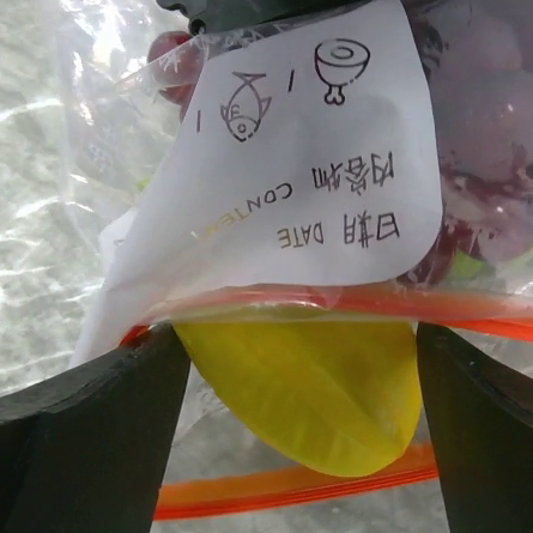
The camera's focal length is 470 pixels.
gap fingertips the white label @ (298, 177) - 5.7 centimeters.
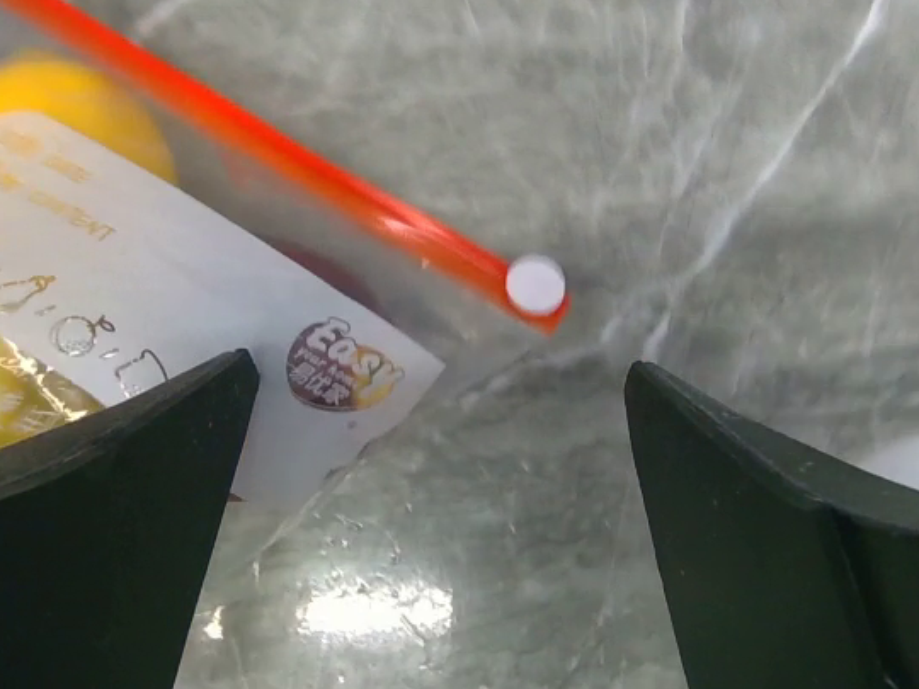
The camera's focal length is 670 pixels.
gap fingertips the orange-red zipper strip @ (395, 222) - 4.8 centimeters.
